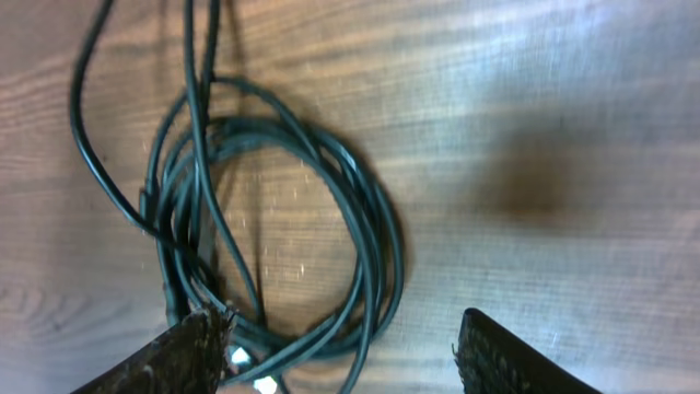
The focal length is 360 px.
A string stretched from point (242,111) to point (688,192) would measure 169 mm.
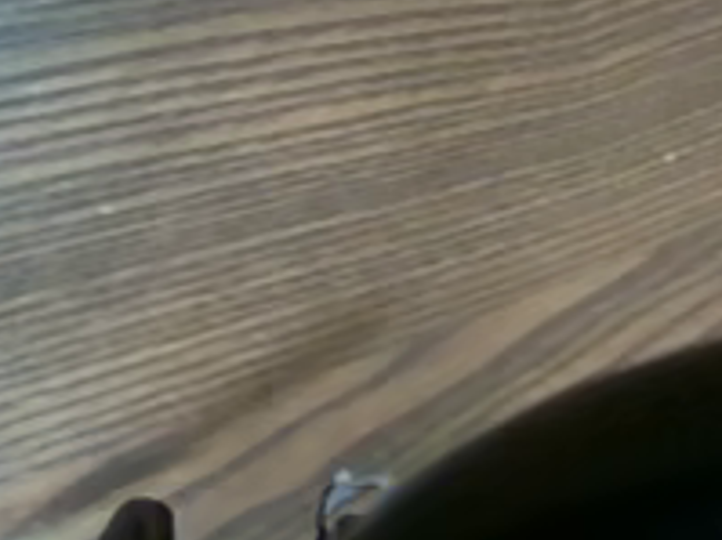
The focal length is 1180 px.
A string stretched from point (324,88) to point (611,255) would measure 95 mm.
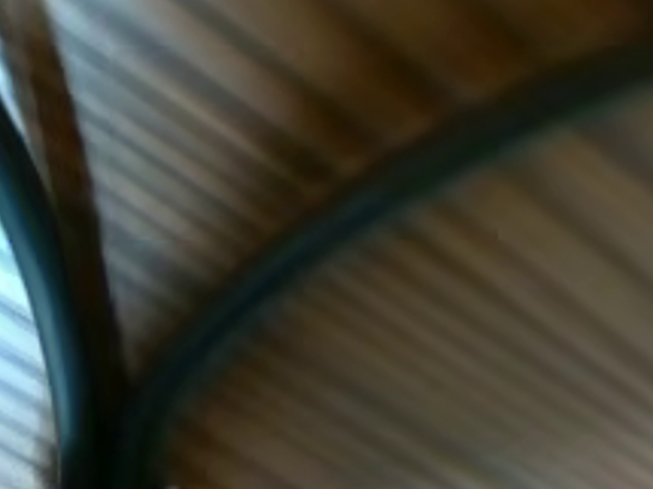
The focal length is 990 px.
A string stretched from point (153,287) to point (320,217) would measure 15 mm.
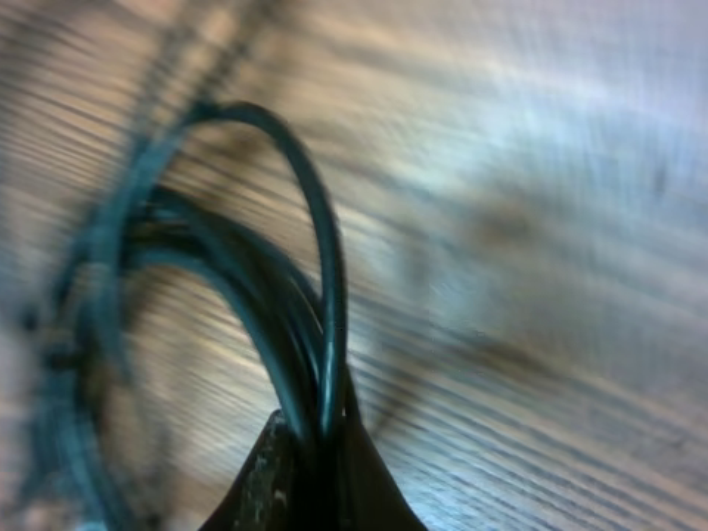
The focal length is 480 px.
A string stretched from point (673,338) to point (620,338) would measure 11 mm.
